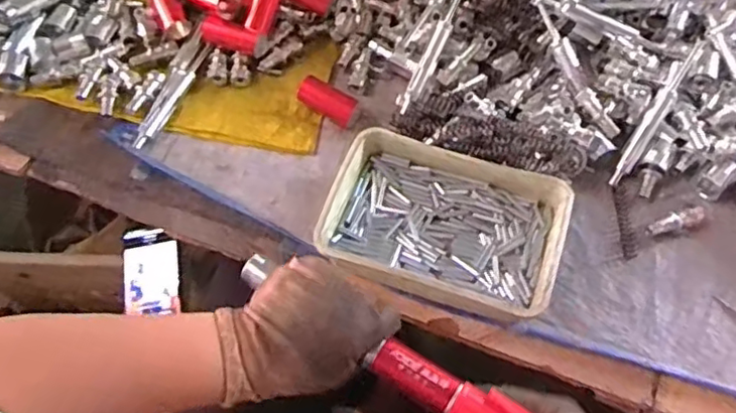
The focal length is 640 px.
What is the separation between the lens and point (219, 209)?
0.615m

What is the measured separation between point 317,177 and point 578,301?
266mm

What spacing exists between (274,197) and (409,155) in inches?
5.31

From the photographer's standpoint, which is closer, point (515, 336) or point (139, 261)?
point (515, 336)

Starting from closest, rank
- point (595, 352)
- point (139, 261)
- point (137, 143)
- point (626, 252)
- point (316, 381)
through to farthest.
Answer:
point (316, 381), point (595, 352), point (626, 252), point (137, 143), point (139, 261)

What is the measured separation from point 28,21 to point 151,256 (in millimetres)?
333

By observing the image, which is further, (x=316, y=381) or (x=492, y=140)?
(x=492, y=140)

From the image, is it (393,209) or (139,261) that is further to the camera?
(139,261)

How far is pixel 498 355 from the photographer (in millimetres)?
541

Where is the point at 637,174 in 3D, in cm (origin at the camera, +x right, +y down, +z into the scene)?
(25.8, -3.0, 61.1)

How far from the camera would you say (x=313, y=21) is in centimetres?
70.6

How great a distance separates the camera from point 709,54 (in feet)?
2.071

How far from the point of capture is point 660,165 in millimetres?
609

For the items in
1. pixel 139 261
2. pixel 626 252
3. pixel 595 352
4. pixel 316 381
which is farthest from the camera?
pixel 139 261

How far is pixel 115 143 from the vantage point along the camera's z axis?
639 mm

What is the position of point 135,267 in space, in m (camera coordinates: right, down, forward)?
(-0.317, 0.083, 0.874)

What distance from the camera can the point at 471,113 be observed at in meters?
0.614

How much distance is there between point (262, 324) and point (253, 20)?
0.361 m

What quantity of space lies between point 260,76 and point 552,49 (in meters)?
0.308

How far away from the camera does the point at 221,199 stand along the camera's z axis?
2.027ft

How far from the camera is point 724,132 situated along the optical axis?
24.35 inches

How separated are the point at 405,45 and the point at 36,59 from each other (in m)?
0.395

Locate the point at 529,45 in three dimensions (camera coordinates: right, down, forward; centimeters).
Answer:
(16.8, -16.7, 66.4)
